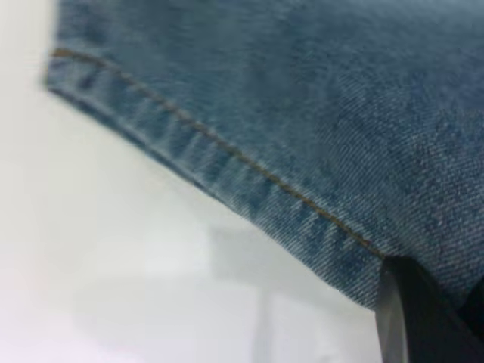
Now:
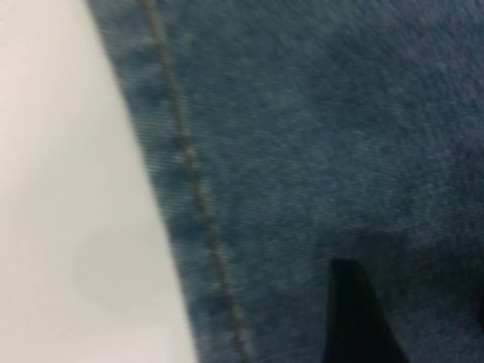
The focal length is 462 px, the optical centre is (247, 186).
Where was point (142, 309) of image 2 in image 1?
out of view
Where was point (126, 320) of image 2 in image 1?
out of view
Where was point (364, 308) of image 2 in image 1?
on the gripper
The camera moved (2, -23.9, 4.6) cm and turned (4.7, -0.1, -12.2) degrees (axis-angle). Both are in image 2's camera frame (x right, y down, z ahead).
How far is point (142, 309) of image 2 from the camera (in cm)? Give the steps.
In image 1: out of view, so can't triangulate
Depth: about 12.3 cm
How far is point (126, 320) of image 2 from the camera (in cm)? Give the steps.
In image 1: out of view, so can't triangulate
Depth: about 12.4 cm
